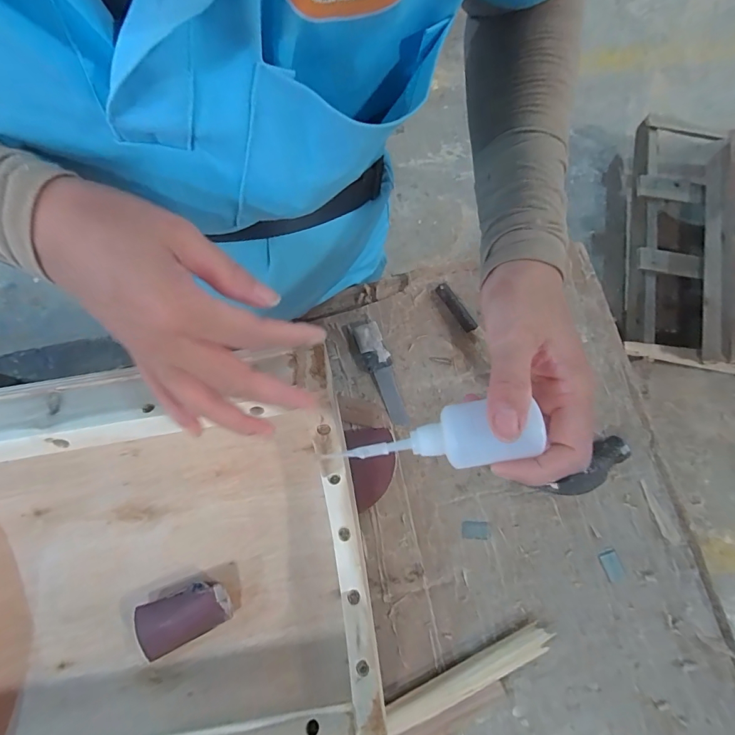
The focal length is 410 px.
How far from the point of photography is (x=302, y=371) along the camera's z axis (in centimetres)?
27.9

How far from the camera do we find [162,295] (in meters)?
0.185

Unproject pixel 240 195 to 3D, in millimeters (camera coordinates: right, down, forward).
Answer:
(-66, -89, 211)

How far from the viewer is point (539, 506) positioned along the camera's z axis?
0.384 meters

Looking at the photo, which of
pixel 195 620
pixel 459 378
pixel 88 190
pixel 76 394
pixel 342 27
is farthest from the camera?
pixel 459 378

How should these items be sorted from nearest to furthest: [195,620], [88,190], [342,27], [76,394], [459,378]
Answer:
1. [342,27]
2. [88,190]
3. [76,394]
4. [195,620]
5. [459,378]

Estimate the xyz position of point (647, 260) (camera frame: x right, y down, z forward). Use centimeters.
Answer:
(81.9, -31.3, 119.2)

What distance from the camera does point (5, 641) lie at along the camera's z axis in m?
0.355

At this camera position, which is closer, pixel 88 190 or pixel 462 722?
pixel 88 190

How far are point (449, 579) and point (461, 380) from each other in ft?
0.607

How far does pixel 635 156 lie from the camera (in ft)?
4.375

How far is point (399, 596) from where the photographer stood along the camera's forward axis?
0.366m

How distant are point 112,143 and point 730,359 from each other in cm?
134.5

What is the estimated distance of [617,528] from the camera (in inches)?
14.82

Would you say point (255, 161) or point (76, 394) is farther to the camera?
point (76, 394)

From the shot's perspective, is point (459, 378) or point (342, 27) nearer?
point (342, 27)

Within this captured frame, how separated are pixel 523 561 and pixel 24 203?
1.414 ft

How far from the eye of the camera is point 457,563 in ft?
1.223

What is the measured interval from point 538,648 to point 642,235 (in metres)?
1.277

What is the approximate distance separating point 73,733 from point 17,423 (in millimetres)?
264

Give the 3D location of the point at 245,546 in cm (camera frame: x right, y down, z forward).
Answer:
(-10.9, 15.9, 36.2)

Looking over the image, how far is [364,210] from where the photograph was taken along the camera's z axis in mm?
348

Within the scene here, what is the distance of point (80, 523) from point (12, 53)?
13.74 inches
